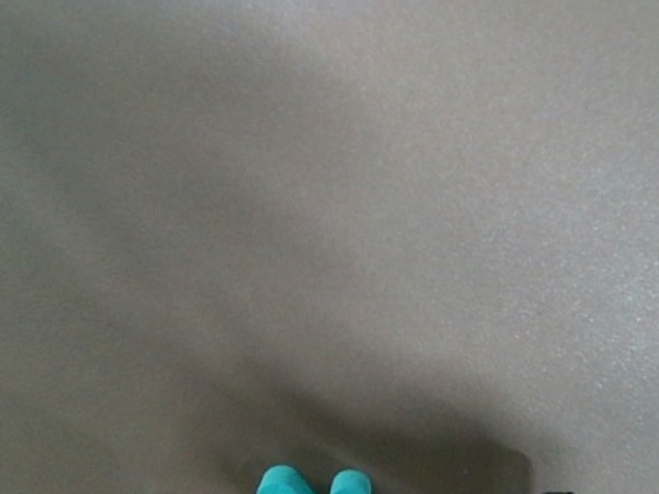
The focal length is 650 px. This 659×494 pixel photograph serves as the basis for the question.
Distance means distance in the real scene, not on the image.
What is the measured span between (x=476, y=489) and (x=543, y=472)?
0.017 m

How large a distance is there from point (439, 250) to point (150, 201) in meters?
0.067

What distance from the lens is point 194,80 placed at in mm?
152

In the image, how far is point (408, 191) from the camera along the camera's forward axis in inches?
5.89

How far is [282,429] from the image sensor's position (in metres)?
0.156

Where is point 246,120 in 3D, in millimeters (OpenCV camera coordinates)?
(-18, -29, 152)

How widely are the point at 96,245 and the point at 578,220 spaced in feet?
0.368

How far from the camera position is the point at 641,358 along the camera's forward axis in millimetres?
147

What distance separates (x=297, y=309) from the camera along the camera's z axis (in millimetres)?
154

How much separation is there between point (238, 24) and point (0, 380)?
0.330 ft

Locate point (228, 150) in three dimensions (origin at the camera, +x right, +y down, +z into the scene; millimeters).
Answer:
(-23, -22, 153)

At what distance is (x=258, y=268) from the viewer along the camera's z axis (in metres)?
0.154

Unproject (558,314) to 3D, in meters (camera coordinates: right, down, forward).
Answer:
(0.054, 0.016, 0.148)

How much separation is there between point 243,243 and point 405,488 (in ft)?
0.229

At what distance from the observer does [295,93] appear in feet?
0.494

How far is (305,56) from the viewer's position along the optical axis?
0.492 feet

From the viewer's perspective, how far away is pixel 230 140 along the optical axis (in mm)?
153
